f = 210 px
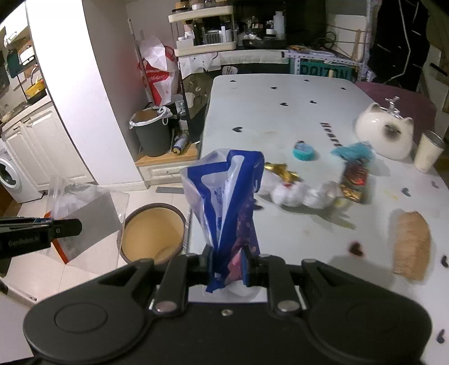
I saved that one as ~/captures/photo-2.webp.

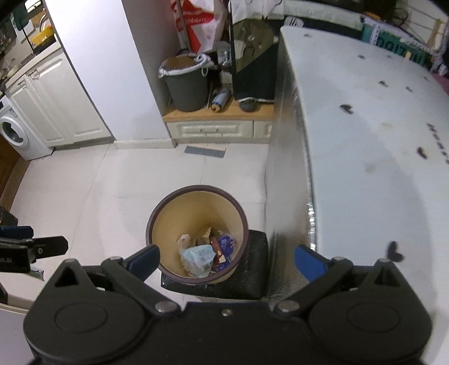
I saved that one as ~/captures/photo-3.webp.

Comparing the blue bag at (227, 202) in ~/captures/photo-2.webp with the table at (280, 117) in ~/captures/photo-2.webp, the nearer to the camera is the blue bag.
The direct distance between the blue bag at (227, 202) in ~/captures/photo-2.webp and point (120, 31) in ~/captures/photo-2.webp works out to 58 inches.
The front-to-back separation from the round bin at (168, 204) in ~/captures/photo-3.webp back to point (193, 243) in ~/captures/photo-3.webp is 4 inches.
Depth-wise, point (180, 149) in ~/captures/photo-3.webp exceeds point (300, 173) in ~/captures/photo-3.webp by 39 inches.
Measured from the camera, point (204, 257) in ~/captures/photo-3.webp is 23 inches away.
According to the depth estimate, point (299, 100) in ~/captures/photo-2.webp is 26 inches from the camera.
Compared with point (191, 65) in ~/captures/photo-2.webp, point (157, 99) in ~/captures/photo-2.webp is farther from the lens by 11 inches.
